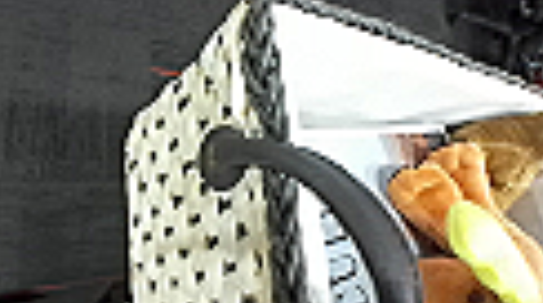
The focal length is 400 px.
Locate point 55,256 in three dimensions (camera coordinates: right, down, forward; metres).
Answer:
(-0.391, 0.191, 0.761)

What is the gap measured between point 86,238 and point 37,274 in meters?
0.10

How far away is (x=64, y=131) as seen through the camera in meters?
0.81

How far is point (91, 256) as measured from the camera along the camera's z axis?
0.79 metres

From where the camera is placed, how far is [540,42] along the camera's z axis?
1401 mm

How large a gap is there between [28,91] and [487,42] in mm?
1978

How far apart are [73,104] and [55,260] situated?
0.30 metres

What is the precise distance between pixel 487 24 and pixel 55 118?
174.1cm

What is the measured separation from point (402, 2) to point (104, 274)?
55.48 inches

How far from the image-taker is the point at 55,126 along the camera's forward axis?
0.80m

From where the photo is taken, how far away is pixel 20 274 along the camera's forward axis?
0.73 m

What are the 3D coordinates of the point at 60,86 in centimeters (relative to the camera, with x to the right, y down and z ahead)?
(-41.0, -12.6, 81.6)

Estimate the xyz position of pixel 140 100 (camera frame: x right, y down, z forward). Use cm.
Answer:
(-28.5, -11.2, 90.3)

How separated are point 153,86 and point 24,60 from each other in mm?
242

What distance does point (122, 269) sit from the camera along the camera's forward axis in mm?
821

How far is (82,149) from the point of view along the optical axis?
81.9 centimetres

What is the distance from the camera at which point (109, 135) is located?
0.85m

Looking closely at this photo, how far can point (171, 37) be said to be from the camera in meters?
0.97
